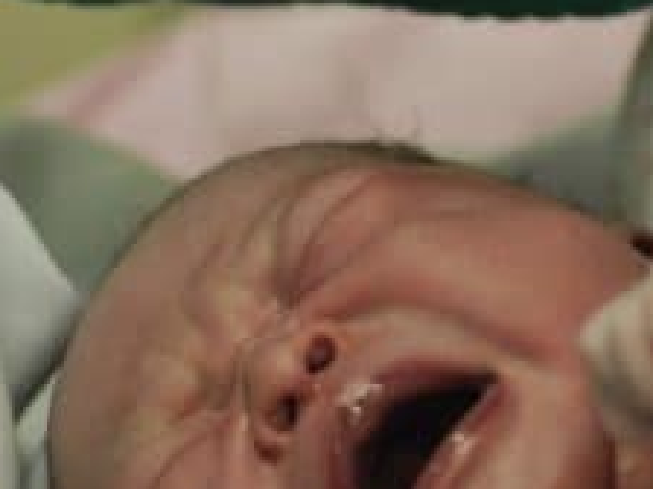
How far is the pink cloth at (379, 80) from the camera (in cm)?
73.1
